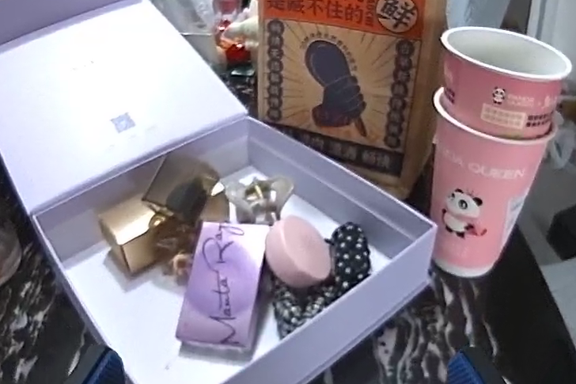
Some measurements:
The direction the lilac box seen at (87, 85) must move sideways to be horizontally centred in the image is right.
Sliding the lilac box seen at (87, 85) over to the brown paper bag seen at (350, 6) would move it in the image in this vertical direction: up.
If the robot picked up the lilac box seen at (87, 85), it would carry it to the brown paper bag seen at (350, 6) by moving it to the right in the frame.
